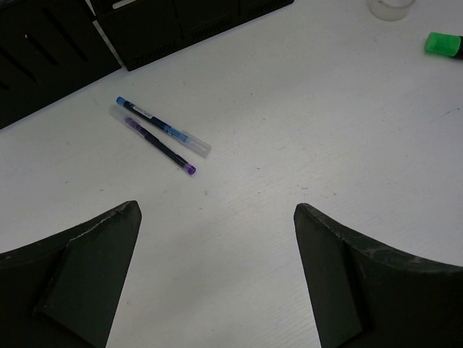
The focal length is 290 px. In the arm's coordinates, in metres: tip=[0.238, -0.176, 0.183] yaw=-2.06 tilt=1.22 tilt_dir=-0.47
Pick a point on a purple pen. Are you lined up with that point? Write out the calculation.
Purple pen: at (159, 145)
Where the gripper would land, going straight down: (229, 244)
Offset right in the picture ≈ -0.083 m
Offset up in the picture ≈ 0.114 m
Picture right, in the arm's axes = (cos(yaw), sin(yaw)) = (cos(-2.06), sin(-2.06)) = (-0.470, -0.883)
Picture up, in the arm's axes = (-sin(yaw), cos(yaw)) = (0.883, -0.470)
Move = offset right × picture right + offset up × picture up = -0.083 × (-0.470, -0.883) + 0.114 × (0.883, -0.470) = (0.140, 0.020) m
Target = tip + move = (0.238, -0.176) + (0.140, 0.020) = (0.378, -0.156) m
Length of the move = √(0.140² + 0.020²) = 0.141 m
Lined up (within 0.02 m)? 0.141 ≥ 0.02, so no
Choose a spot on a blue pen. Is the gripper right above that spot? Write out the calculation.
Blue pen: at (150, 117)
Where the gripper would land, going straight down: (229, 244)
Offset right in the picture ≈ -0.097 m
Offset up in the picture ≈ 0.151 m
Picture right, in the arm's axes = (cos(yaw), sin(yaw)) = (cos(-2.06), sin(-2.06)) = (-0.470, -0.883)
Picture up, in the arm's axes = (-sin(yaw), cos(yaw)) = (0.883, -0.470)
Move = offset right × picture right + offset up × picture up = -0.097 × (-0.470, -0.883) + 0.151 × (0.883, -0.470) = (0.179, 0.015) m
Target = tip + move = (0.238, -0.176) + (0.179, 0.015) = (0.417, -0.161) m
Length of the move = √(0.179² + 0.015²) = 0.180 m
Lined up (within 0.02 m)? 0.180 ≥ 0.02, so no
